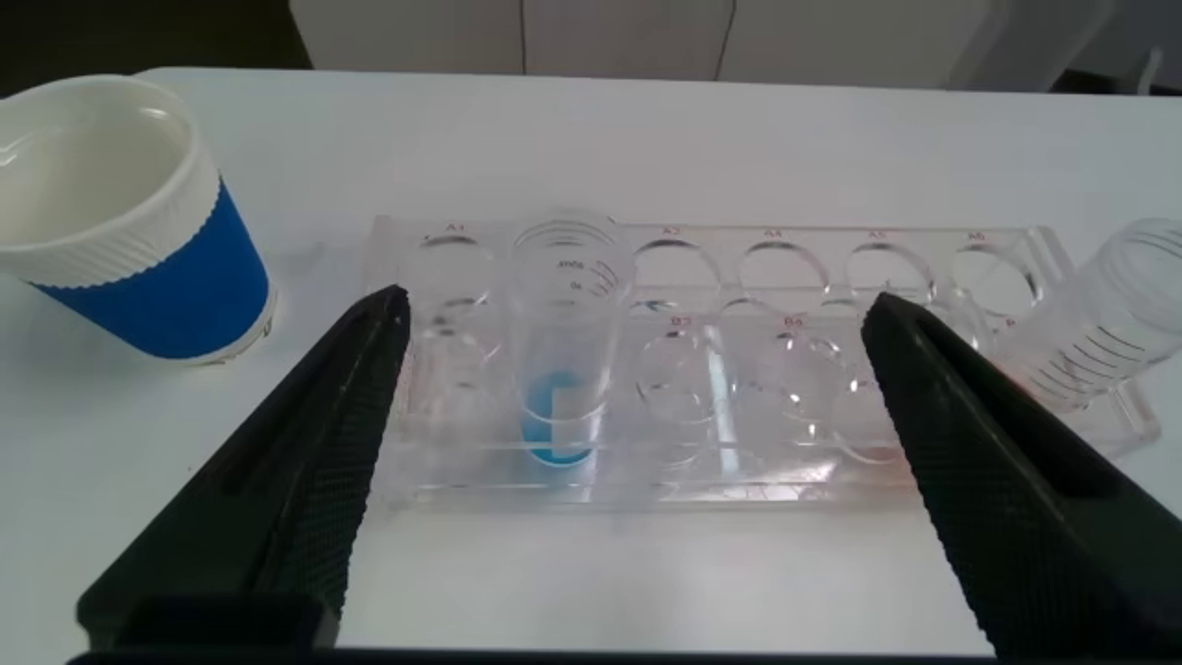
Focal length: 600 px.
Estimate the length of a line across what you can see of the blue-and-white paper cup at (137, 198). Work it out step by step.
Real size ≈ 9.7 cm
Edge pixels: (137, 80), (137, 348)
Apparent size = 348 - 80 = 268 px
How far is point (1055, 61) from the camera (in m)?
1.042
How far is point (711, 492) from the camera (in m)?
0.230
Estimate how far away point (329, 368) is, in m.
0.093
